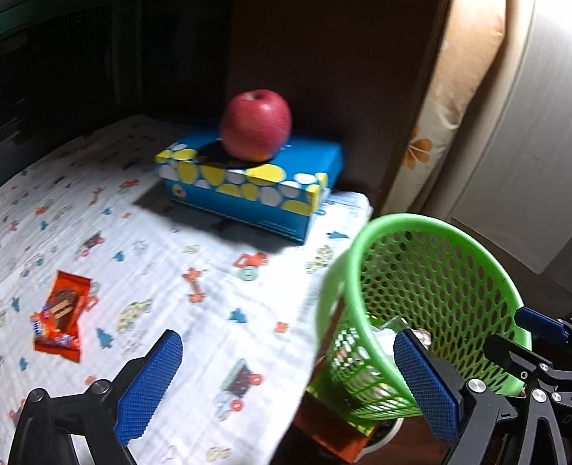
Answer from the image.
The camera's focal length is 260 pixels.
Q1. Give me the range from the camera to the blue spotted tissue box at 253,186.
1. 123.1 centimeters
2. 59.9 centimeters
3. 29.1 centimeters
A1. 3. 29.1 centimeters

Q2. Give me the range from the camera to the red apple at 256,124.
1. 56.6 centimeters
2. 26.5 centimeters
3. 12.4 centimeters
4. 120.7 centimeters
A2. 2. 26.5 centimeters

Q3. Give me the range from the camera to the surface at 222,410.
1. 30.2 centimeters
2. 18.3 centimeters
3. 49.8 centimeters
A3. 2. 18.3 centimeters

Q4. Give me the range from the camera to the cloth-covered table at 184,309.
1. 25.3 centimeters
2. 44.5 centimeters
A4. 1. 25.3 centimeters

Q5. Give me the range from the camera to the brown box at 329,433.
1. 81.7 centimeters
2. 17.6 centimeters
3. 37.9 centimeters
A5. 3. 37.9 centimeters

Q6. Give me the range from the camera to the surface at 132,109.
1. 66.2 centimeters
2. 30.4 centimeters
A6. 1. 66.2 centimeters

